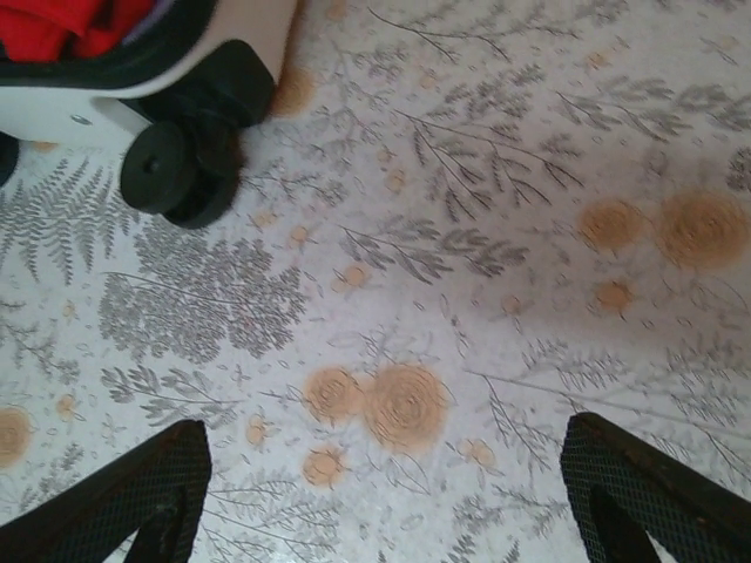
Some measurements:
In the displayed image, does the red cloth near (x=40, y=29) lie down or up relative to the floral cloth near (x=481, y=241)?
Up.
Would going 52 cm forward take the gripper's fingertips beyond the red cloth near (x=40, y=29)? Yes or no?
Yes.
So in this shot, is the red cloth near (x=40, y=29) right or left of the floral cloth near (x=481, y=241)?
Left.
